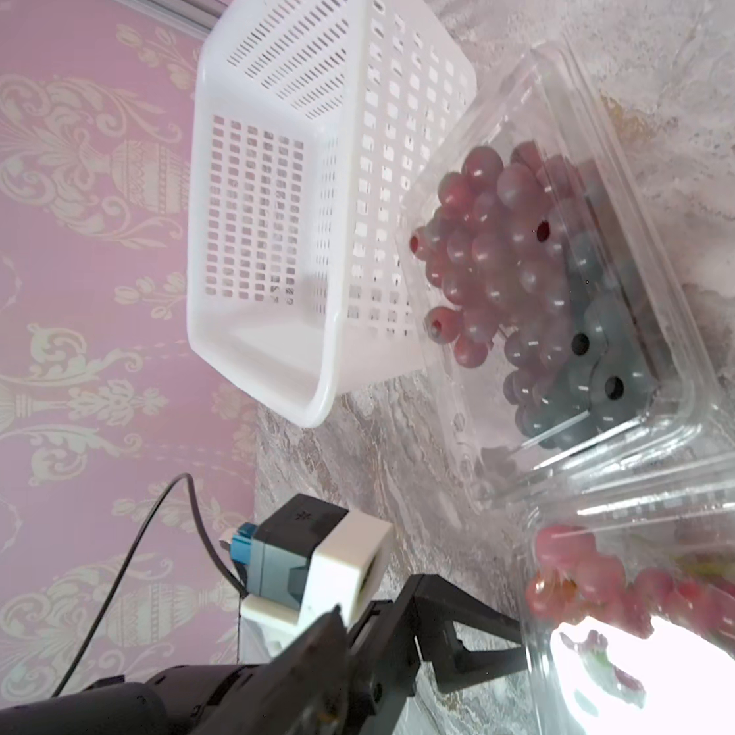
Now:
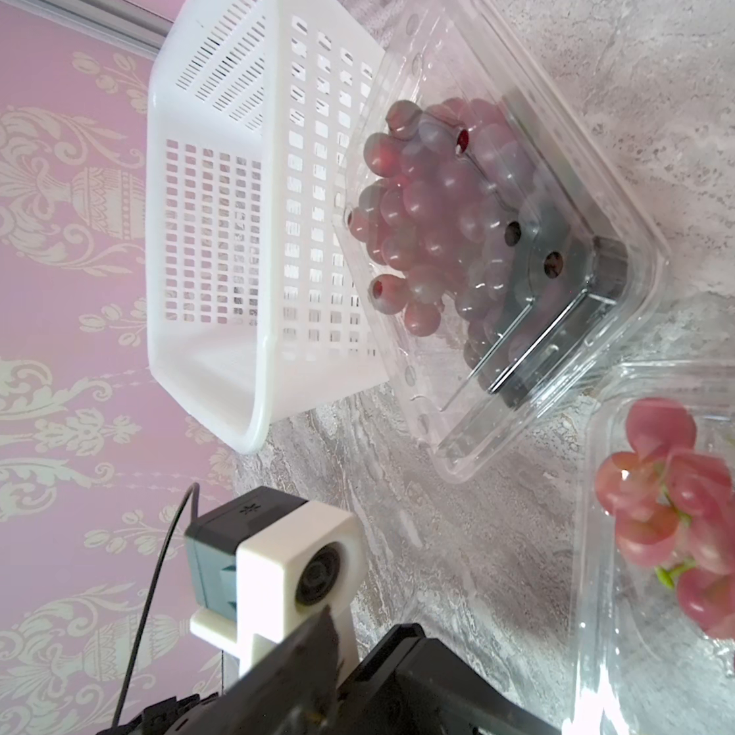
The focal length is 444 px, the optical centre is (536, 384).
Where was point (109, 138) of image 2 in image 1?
[148, 112]
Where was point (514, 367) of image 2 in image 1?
moved
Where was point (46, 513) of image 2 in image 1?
[76, 480]
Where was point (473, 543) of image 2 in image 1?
[517, 527]
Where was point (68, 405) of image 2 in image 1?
[101, 375]
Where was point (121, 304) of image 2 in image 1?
[154, 277]
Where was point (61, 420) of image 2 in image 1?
[93, 389]
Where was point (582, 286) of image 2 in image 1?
moved
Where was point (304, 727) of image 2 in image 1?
on the gripper
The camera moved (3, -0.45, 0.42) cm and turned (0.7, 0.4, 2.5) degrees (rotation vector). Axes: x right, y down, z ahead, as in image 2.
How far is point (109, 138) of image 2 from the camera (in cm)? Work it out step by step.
Match in image 1: (148, 112)
Lens distortion: small, but non-square pixels can throw off triangulation
Estimated depth ~ 56.3 cm
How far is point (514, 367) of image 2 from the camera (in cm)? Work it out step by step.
Match in image 1: it moved, so can't triangulate
Estimated depth ~ 17.1 cm
